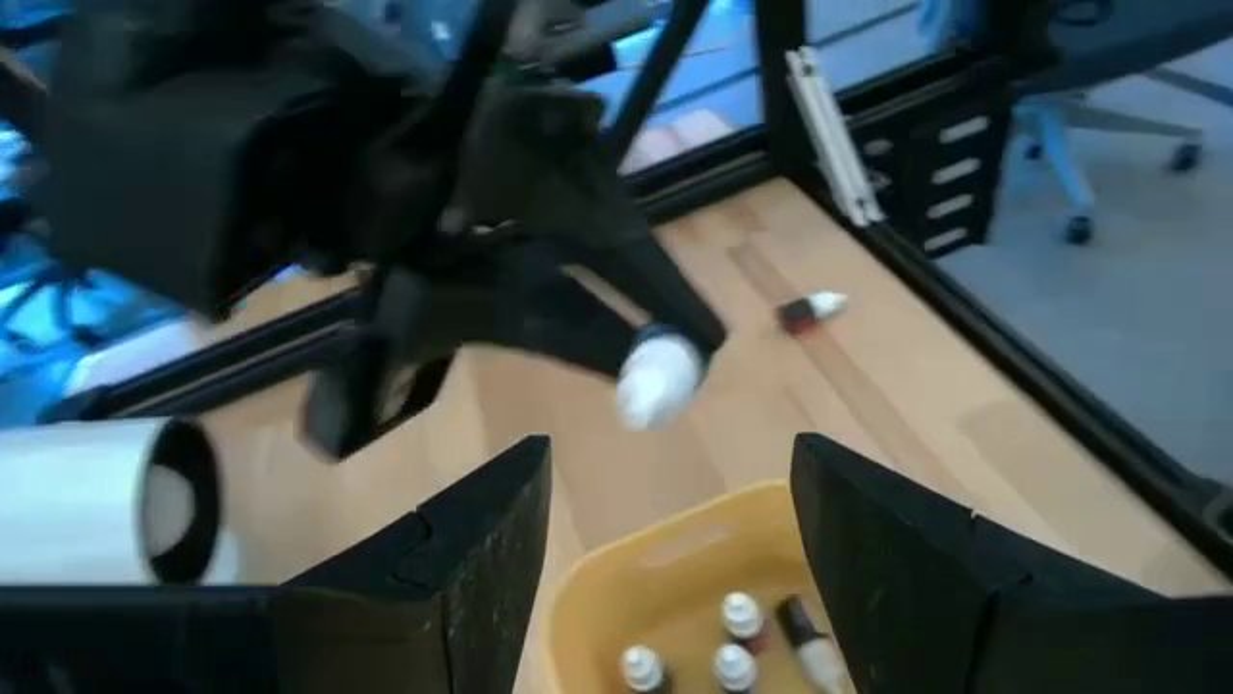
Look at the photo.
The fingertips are 250 mm off the table.
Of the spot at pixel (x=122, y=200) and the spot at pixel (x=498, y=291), the spot at pixel (x=122, y=200) is higher.
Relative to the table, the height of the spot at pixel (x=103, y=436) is 137 mm.
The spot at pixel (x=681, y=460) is 0 mm above the table.
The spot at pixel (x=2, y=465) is 152 mm above the table.
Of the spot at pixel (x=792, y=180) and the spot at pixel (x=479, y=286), the spot at pixel (x=479, y=286) is higher.
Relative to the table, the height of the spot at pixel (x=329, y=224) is 267 mm.
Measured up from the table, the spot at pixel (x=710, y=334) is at 226 mm.
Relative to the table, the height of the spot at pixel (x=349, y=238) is 263 mm.
